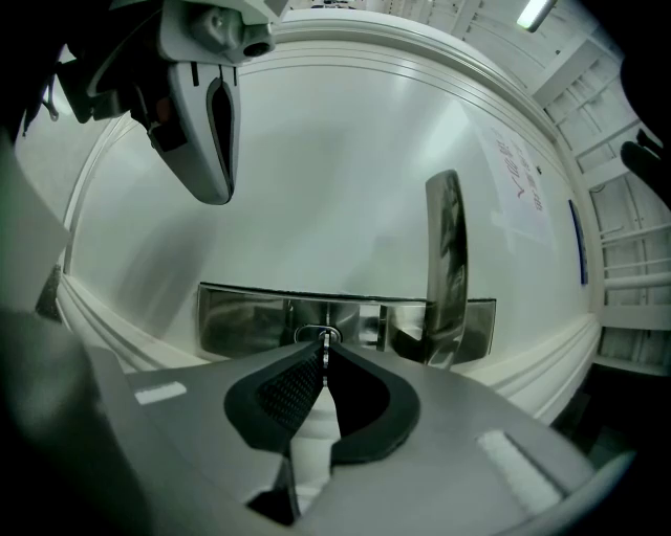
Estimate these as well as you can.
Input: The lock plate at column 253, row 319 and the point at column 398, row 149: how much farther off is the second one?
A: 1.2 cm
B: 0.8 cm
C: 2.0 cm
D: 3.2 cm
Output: D
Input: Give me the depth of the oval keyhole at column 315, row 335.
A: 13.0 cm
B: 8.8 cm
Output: A
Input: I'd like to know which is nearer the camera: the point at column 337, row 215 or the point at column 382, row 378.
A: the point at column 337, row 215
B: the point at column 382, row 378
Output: B
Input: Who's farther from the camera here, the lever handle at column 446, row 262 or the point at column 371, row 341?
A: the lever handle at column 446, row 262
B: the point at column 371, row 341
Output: B
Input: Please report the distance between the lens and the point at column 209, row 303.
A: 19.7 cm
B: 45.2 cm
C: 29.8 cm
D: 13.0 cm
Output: D
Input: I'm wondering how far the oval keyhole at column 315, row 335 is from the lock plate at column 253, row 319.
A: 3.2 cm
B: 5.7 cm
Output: B
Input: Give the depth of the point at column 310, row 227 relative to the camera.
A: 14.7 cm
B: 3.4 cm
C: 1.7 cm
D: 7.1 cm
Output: A
